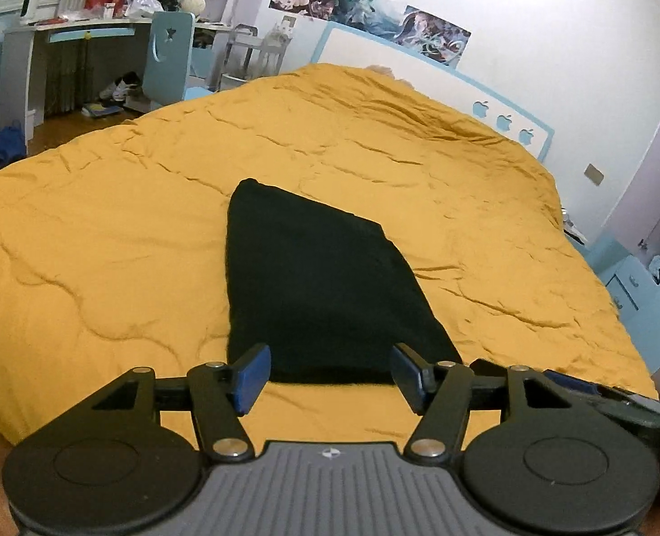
Q: Point to a blue chair, then give the depth in centimetres. If something is missing from the image, reply "none".
A: <168, 55>, 96.7 centimetres
Q: Guess how far the surface at <177, 78> is from the lens. Give it in centimetres. Reply in plain English.
A: The camera sees the surface at <177, 78> at a depth of 100.2 centimetres.
Q: Can you see the yellow bedspread?
A: Yes
